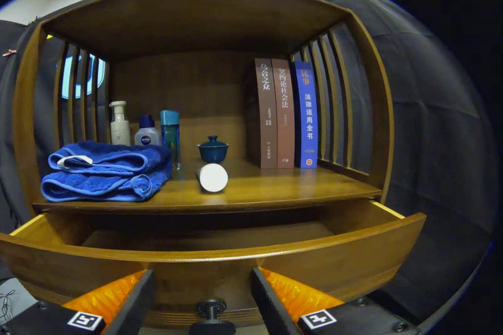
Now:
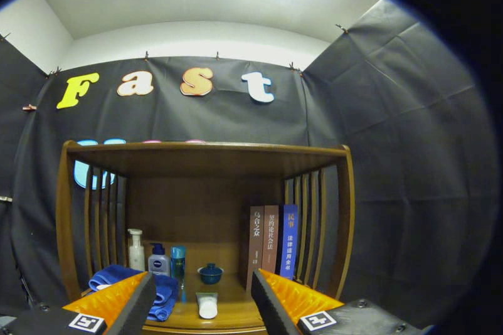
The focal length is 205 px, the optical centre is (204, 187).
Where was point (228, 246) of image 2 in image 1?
[232, 123]
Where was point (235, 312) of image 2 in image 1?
[250, 185]
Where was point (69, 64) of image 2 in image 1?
[48, 10]
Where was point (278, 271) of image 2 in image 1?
[298, 139]
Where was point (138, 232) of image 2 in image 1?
[121, 103]
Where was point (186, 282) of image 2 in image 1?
[184, 165]
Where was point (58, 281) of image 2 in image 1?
hidden
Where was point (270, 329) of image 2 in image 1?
on the gripper
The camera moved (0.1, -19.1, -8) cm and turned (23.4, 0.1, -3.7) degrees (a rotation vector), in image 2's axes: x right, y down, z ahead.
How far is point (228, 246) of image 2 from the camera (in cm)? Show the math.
Match in image 1: (232, 123)
Lens distortion: too large to triangulate
Depth ≈ 65.0 cm
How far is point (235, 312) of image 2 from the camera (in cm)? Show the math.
Match in image 1: (250, 185)
Lens distortion: too large to triangulate
Depth ≈ 36.8 cm
